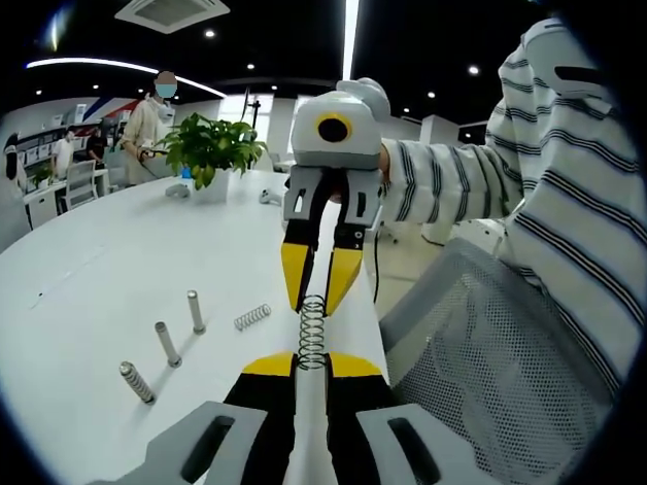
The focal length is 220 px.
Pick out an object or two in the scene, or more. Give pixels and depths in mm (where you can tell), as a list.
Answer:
- potted plant (210, 146): 591 mm
- spring (313, 326)
- mesh chair (477, 348)

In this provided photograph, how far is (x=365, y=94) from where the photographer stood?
5.91 inches

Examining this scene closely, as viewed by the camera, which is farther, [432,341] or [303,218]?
[432,341]

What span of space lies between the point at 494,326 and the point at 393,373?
152 mm

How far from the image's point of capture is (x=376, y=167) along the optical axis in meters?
0.18

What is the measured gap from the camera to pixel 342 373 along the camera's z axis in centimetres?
7.9

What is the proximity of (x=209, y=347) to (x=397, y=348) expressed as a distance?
0.25 meters

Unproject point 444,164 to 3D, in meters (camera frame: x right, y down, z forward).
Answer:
(0.160, -0.105, 0.243)

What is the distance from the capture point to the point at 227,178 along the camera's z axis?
72.2cm

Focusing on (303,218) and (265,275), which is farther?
(265,275)

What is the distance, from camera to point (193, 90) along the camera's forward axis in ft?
12.82

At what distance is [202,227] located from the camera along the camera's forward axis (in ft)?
1.66

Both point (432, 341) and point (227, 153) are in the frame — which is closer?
point (432, 341)

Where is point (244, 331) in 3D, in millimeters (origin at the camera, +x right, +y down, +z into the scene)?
(-97, 109, 240)

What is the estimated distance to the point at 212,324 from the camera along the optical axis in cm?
23.5

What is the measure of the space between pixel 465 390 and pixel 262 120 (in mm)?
6023

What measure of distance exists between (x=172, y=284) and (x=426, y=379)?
0.39 metres

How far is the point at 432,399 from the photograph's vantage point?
17.6 cm
